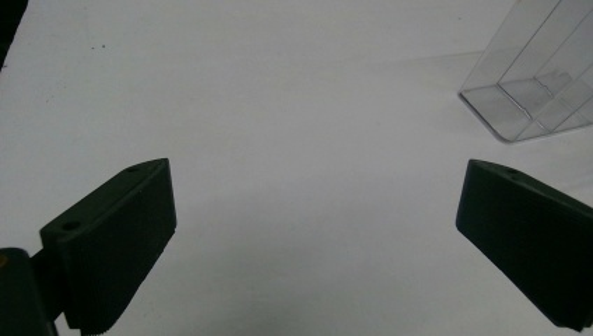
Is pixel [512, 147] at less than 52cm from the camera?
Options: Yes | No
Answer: Yes
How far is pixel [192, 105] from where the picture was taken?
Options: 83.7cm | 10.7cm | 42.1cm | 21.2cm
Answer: 21.2cm
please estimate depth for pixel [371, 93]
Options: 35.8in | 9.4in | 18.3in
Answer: 9.4in
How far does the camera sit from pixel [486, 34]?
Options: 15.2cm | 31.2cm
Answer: 31.2cm
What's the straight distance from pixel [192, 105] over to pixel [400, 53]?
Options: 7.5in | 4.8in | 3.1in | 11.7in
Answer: 7.5in
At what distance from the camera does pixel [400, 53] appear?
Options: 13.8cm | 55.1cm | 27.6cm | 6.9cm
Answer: 27.6cm
